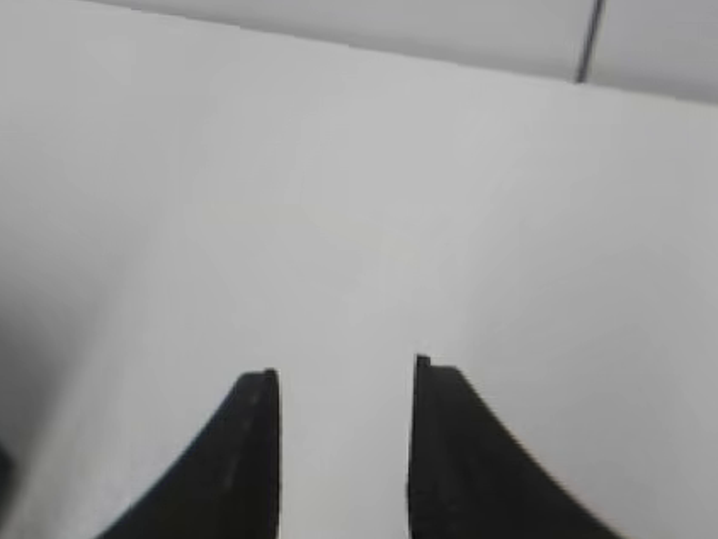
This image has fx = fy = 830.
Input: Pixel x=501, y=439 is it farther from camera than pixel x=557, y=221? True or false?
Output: false
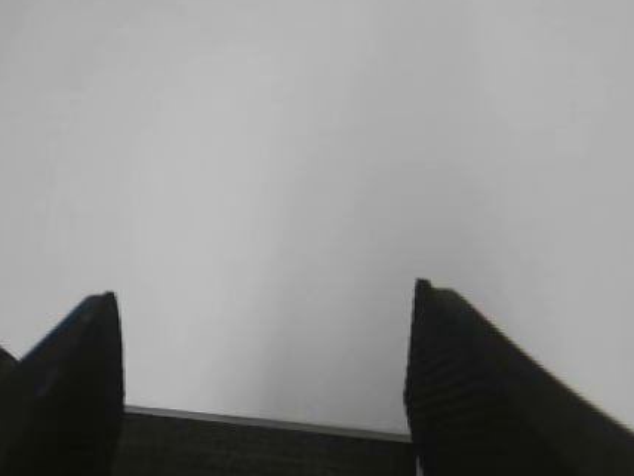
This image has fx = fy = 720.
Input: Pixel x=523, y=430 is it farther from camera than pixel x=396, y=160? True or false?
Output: false
